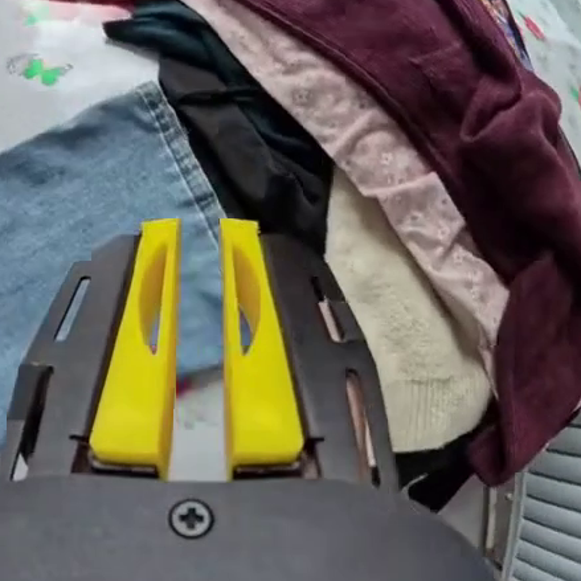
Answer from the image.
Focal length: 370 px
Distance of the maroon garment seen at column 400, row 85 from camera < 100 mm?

nope

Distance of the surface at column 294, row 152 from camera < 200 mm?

nope

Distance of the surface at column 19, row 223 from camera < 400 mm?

yep

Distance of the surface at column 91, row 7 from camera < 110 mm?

nope

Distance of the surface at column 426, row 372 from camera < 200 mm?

nope

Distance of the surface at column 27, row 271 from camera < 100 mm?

nope

